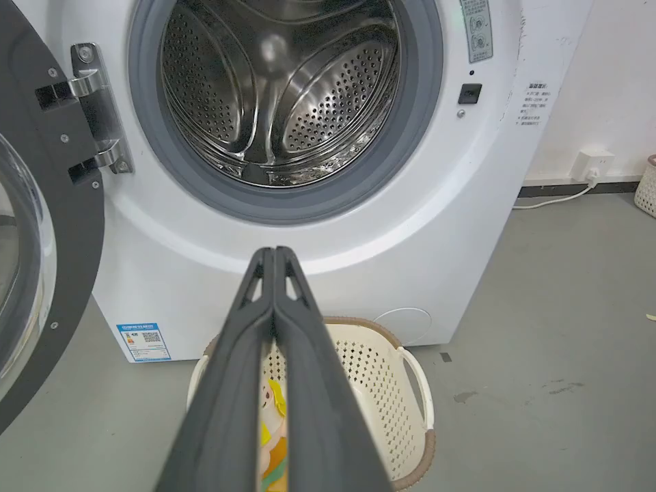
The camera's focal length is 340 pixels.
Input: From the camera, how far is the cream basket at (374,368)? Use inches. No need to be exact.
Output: About 22 in
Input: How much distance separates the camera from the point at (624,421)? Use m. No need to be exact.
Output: About 0.60 m
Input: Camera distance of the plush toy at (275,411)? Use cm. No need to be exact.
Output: About 46 cm
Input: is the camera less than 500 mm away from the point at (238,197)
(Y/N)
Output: Y
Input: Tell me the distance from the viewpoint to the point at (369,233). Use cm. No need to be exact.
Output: About 49 cm
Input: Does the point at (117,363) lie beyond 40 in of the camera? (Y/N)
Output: N
